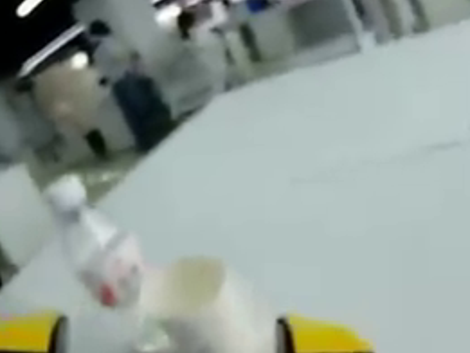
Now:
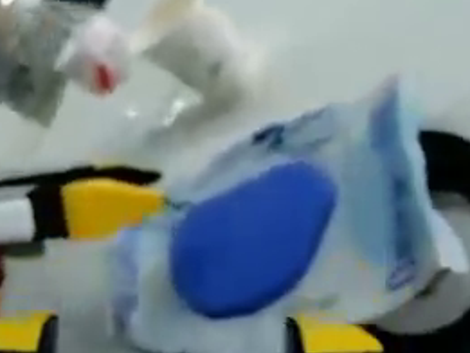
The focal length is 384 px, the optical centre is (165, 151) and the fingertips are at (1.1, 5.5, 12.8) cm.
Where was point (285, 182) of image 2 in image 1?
out of view
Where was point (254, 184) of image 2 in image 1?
out of view
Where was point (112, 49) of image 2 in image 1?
[126, 278]
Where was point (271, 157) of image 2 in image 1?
out of view
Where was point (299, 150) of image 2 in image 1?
out of view
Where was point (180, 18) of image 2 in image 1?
[196, 312]
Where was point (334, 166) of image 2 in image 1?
out of view
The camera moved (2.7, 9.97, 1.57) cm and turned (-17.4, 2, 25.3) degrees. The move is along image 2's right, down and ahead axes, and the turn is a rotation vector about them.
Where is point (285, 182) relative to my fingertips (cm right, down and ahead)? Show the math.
Same point in image 1: out of view, so can't triangulate
Depth by eye ≈ 17.8 cm
Right of the camera ≈ 5.8 cm
Down from the camera ≈ 1.5 cm
From the fingertips = (right, down, depth) - fingertips = (5.8, 1.5, 17.8) - (1.1, 5.5, 12.8) = (4.7, -4.0, 5.0) cm
Between the fingers? no
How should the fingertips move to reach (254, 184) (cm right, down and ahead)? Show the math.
Same point in image 1: out of view, so can't triangulate
Depth by eye ≈ 19.6 cm
Right of the camera = (x - centre x) * depth / focal length = (254 - 165) * 19.6 / 384 = 4.5 cm
Down from the camera = (y - centre y) * depth / focal length = (184 - 151) * 19.6 / 384 = 1.7 cm
From the fingertips = (right, down, depth) - fingertips = (4.5, 1.7, 19.6) - (1.1, 5.5, 12.8) = (3.4, -3.8, 6.8) cm
Between the fingers? no
